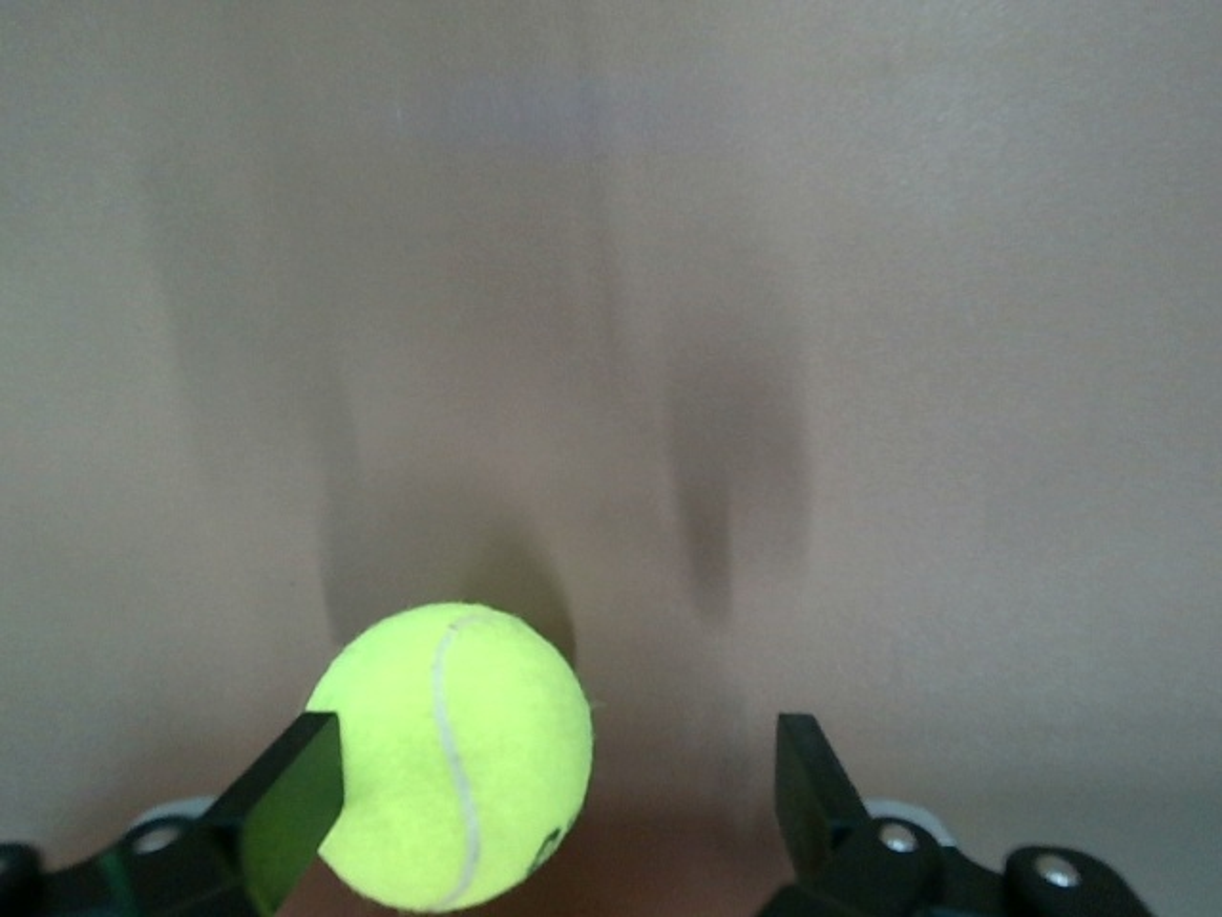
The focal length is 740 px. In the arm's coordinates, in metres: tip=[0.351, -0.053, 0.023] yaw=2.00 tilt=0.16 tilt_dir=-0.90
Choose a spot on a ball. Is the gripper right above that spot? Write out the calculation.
Ball: at (459, 755)
Going straight down, the gripper lands at: (567, 730)
Offset right in the image ≈ -0.017 m
Offset up in the image ≈ 0.007 m (as if seen from straight overhead; perspective puts the point's pixel below the landing spot)
Image right, in the arm's axes = (cos(yaw), sin(yaw)) = (cos(2.00), sin(2.00)) = (-0.416, 0.909)
Image up, in the arm's axes = (-sin(yaw), cos(yaw)) = (-0.909, -0.416)
Move = offset right · image right + offset up · image up = -0.017 · (-0.416, 0.909) + 0.007 · (-0.909, -0.416) = (0.001, -0.018) m
Target = tip + move = (0.351, -0.053) + (0.001, -0.018) = (0.352, -0.071) m
Distance to move = √(0.001² + (-0.018)²) = 0.018 m
Lined up (within 0.02 m)? 0.018 < 0.02, so yes
